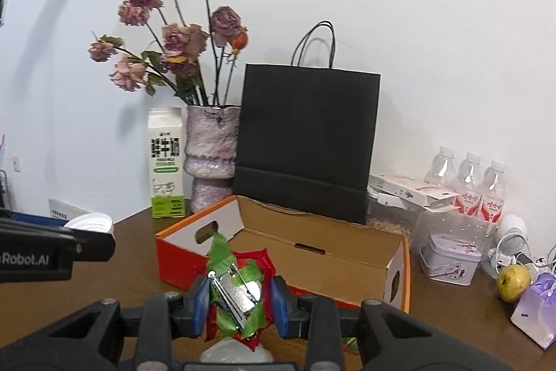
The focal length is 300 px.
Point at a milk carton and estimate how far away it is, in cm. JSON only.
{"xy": [163, 126], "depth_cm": 56.3}
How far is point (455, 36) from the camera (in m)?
0.388
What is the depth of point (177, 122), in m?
0.575
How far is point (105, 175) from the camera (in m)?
0.916
